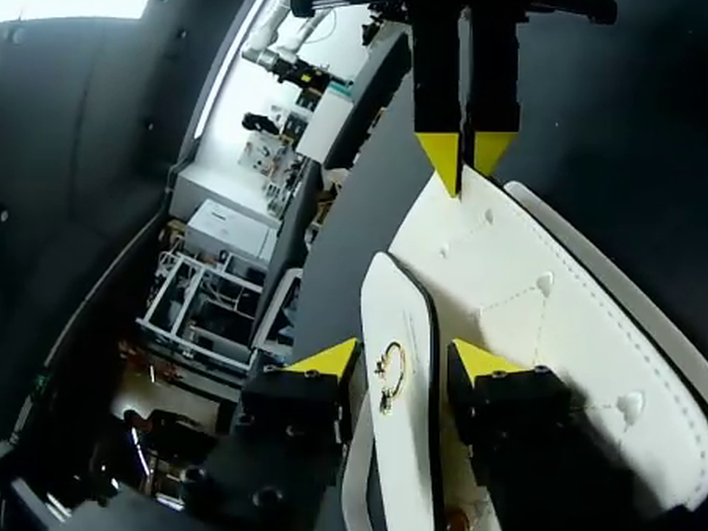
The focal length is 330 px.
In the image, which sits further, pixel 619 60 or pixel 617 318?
pixel 619 60

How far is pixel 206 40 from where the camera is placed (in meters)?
3.858

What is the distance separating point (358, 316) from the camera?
1.231 ft

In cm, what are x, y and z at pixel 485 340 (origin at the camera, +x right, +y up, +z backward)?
(5.3, -3.2, -12.6)

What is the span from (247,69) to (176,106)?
1.288 metres

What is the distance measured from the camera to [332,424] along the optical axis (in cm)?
8.2

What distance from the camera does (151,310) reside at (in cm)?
296.2

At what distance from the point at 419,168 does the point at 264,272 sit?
13.661 feet

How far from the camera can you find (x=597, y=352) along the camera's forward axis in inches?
2.96

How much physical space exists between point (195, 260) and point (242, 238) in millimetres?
811

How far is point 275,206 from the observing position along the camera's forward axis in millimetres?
5180

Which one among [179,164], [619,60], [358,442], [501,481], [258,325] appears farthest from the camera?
[179,164]

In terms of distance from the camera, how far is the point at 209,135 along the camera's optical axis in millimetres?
4944

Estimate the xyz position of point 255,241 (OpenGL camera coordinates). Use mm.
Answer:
(-1400, 315, -4539)

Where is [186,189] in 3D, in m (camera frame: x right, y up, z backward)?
(-2.796, 1.145, -4.860)

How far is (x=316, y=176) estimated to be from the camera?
7.653 ft

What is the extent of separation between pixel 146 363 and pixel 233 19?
4.671 m

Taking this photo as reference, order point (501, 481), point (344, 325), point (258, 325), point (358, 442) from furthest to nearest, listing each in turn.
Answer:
point (258, 325) > point (344, 325) > point (358, 442) > point (501, 481)

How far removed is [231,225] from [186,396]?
9.171 ft

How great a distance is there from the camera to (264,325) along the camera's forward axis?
1.670 m

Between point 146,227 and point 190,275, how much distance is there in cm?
166.9

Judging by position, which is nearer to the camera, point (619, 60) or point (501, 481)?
point (501, 481)

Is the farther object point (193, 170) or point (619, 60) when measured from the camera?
point (193, 170)
